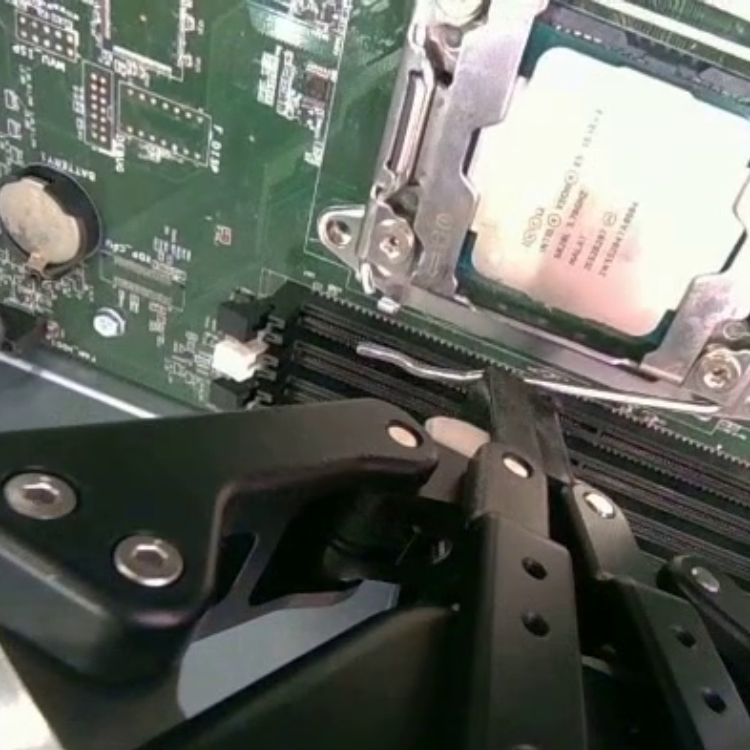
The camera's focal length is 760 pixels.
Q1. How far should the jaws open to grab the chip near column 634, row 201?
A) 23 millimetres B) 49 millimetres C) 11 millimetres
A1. B)

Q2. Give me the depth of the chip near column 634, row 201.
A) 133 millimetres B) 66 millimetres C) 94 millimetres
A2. A)

